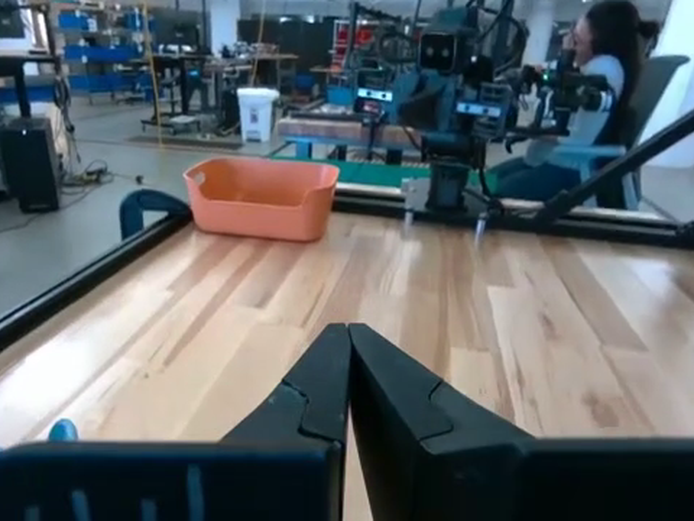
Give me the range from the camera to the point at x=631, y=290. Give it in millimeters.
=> 566 mm
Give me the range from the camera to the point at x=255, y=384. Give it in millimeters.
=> 358 mm
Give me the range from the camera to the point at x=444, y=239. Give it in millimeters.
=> 678 mm
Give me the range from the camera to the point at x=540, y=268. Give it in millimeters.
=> 607 mm
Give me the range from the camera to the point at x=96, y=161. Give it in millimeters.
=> 4363 mm
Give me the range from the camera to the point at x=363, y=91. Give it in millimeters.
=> 589 mm
